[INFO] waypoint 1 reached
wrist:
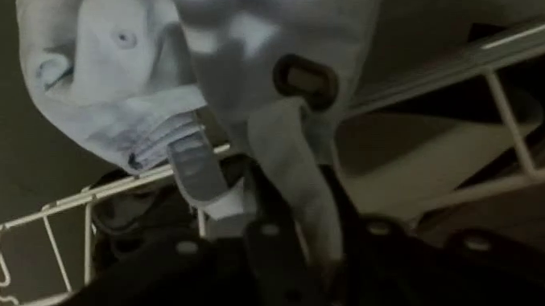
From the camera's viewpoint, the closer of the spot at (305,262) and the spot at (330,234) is the spot at (305,262).
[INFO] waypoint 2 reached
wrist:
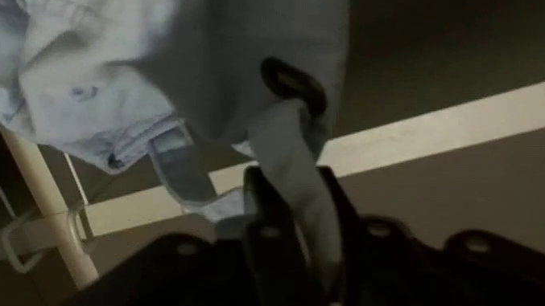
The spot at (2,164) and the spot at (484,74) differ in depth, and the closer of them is the spot at (484,74).
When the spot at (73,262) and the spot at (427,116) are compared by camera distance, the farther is the spot at (73,262).
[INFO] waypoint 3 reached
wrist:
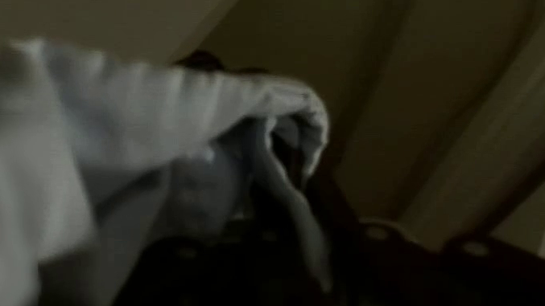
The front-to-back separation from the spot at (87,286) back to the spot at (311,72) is 567 mm.
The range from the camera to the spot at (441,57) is 580 mm.
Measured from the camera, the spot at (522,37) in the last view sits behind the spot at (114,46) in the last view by 183 mm.
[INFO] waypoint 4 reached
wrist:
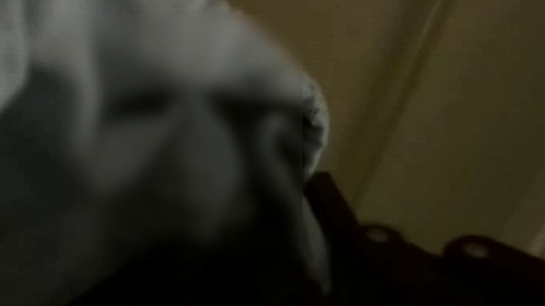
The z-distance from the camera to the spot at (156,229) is 145 mm.
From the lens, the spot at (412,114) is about 468 mm away.
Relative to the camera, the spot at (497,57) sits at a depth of 440 mm.
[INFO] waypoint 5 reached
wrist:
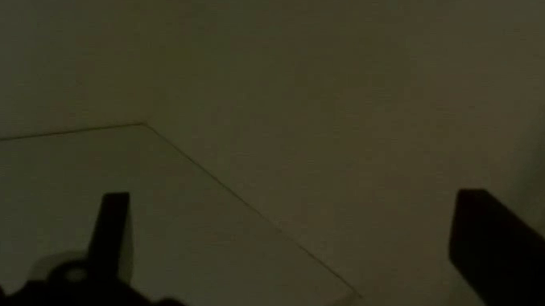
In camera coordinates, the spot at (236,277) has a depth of 470 mm.
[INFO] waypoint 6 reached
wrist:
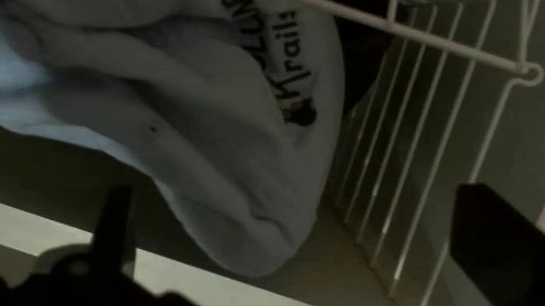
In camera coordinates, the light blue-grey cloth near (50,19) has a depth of 181 mm.
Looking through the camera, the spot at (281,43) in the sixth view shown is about 241 mm away.
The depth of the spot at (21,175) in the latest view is 282 mm.
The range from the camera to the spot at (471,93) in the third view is 586 mm.
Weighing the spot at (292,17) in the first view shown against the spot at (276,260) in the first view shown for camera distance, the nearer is the spot at (276,260) in the first view shown.
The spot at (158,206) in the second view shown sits 303 mm from the camera.
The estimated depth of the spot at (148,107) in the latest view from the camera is 204 mm.
